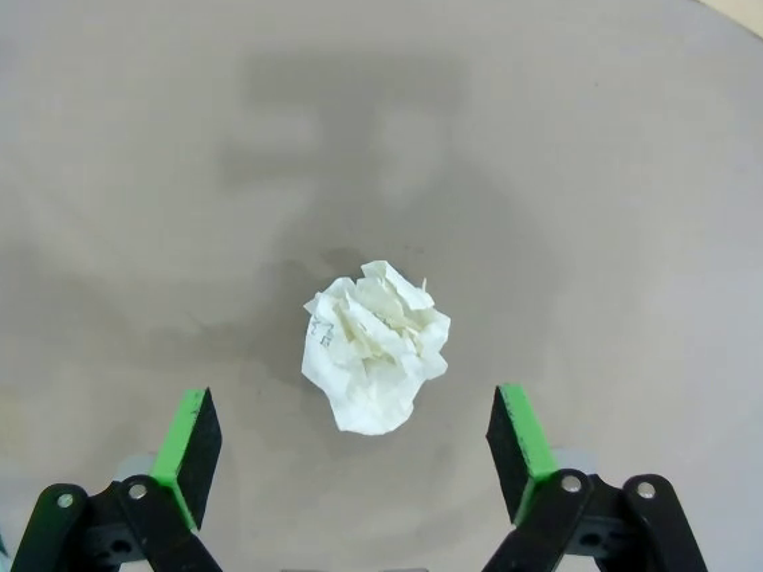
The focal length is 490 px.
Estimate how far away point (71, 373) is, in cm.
17.7
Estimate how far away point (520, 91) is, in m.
0.169
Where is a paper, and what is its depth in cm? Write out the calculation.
Pixel: (376, 337)
Endpoints: (319, 387), (434, 305)
Span in the image = sqrt((434 - 319)**2 + (387 - 305)**2) = 141 px
Physical span ~ 4.8 cm
Depth = focal length * physical span / span in the image = 490 * 4.8 / 141 = 16.7 cm
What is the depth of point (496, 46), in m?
0.165
